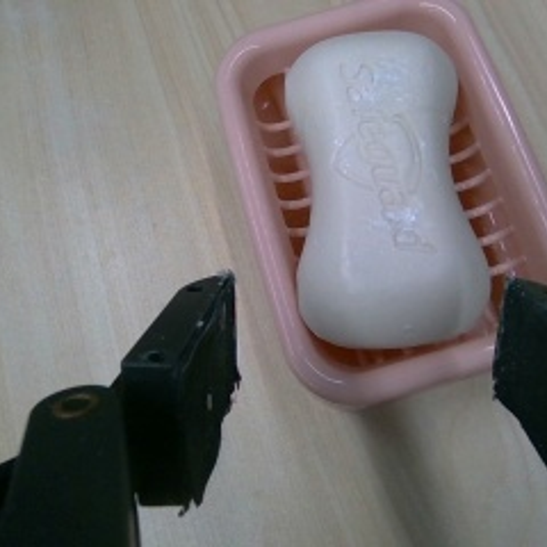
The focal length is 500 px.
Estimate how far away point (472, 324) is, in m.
0.131
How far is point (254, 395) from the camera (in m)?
0.163
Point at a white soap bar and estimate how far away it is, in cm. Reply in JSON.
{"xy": [395, 276], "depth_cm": 12.3}
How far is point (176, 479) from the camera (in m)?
0.071
